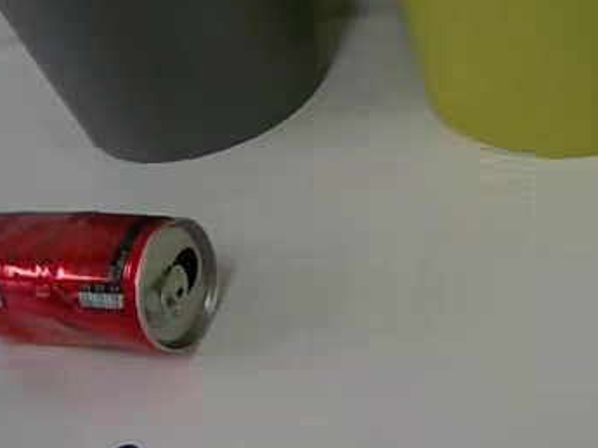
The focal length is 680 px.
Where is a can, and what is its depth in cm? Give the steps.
Position in the image: (97, 280)
Edge pixels: (94, 343), (102, 213)
Size in the image = √((102 - 94)² + (343 - 213)²) = 130 px
Physical size ≈ 5.0 cm
Distance from the camera = focal length · physical size / size in the image = 680 · 5.0 / 130 = 26.2 cm
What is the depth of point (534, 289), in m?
0.266
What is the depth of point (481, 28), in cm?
28.9
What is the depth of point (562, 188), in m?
0.307
